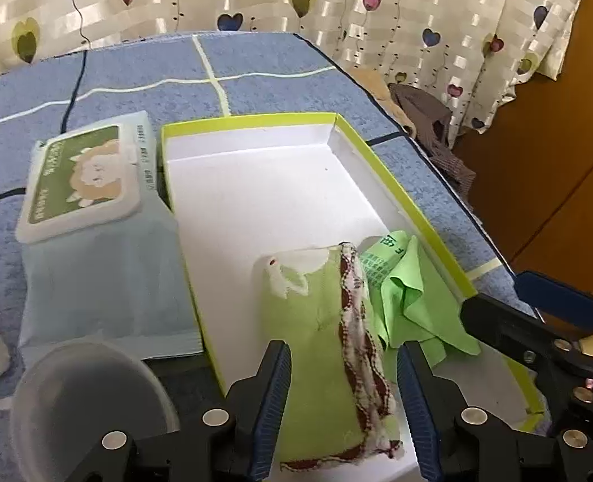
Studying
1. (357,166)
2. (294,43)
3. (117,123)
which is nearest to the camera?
(117,123)

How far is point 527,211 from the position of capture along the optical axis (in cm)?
82.4

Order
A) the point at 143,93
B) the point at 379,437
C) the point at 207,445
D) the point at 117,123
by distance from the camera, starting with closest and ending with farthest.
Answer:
1. the point at 207,445
2. the point at 379,437
3. the point at 117,123
4. the point at 143,93

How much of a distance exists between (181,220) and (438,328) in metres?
0.18

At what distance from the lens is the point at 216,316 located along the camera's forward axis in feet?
0.61

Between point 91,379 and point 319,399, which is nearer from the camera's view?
point 91,379

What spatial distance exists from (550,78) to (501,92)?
0.16m

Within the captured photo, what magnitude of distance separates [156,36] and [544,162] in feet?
3.05

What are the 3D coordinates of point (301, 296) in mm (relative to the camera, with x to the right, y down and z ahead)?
(2, 27, 169)

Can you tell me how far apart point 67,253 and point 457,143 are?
3.563 ft

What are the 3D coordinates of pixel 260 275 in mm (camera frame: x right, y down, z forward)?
(-22, 21, 209)

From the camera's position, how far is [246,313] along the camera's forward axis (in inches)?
7.54

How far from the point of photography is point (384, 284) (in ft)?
0.58

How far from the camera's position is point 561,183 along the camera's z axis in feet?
2.31

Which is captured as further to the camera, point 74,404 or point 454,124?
point 454,124

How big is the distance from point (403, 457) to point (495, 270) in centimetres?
16.5

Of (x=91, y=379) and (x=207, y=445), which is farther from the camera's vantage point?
(x=91, y=379)

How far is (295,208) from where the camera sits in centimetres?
25.2

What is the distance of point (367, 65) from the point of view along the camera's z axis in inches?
28.62

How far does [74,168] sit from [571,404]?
22.3cm

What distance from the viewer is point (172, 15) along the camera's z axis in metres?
0.49

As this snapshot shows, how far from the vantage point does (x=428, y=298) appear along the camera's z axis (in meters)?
0.20

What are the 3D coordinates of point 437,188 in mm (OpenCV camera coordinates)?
(123, -47, 286)
